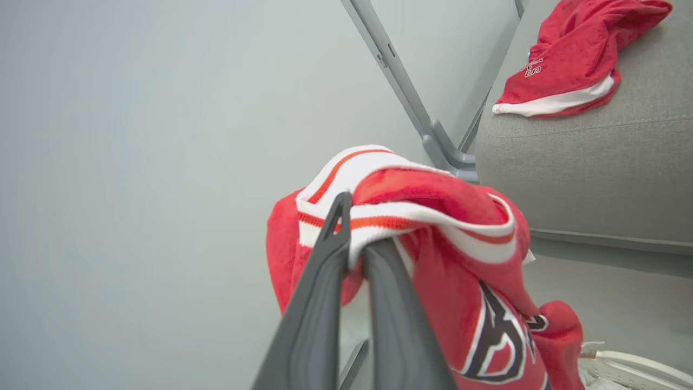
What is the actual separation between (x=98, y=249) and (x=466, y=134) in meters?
0.998

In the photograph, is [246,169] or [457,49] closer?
[246,169]

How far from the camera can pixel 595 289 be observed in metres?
0.487

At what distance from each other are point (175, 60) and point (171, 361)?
0.456 metres

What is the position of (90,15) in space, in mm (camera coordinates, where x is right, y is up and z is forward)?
(-321, 214, 307)

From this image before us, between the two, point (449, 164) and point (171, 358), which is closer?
point (171, 358)

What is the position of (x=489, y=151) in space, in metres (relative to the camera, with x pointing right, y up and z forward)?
(0.269, 0.065, 0.493)

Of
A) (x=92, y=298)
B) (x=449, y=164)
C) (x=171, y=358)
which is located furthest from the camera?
(x=449, y=164)

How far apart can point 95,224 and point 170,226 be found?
87mm

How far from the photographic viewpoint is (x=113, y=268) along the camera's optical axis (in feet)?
1.124

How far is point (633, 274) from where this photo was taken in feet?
1.523

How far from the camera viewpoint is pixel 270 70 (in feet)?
1.561

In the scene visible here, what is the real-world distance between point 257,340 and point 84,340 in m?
0.252

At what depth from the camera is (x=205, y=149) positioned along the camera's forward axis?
1.352ft

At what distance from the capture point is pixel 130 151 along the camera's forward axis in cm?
34.8

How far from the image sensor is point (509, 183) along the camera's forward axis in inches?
19.06

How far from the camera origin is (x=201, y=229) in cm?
41.4

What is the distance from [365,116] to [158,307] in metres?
0.541

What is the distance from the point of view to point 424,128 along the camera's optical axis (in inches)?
30.74

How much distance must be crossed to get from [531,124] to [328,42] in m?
0.422

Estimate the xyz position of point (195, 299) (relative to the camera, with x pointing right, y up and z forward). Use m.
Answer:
(-0.241, -0.181, 0.411)

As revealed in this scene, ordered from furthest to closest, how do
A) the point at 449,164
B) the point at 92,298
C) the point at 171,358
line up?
the point at 449,164
the point at 171,358
the point at 92,298
